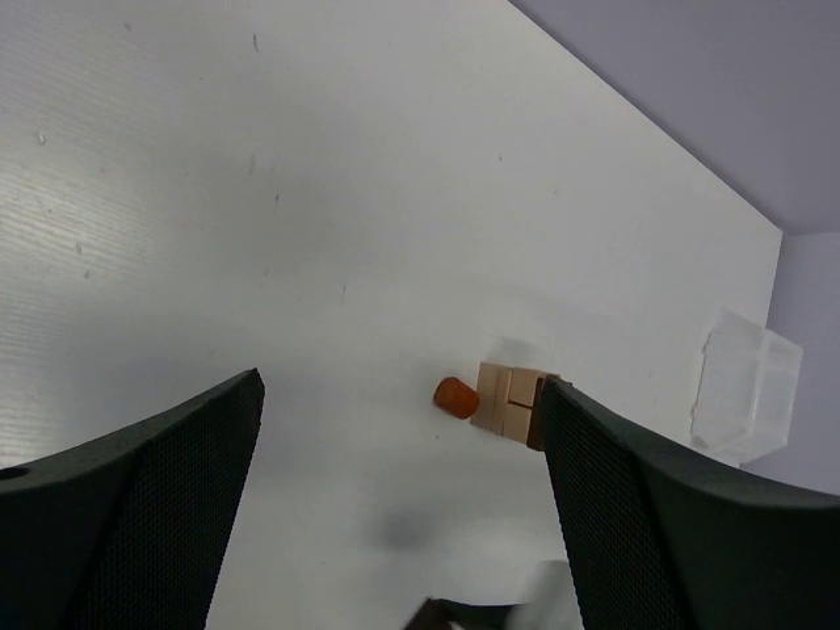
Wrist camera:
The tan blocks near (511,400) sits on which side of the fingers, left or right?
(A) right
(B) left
A
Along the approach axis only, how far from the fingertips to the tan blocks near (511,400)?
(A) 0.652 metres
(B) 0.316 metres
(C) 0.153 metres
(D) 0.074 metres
C
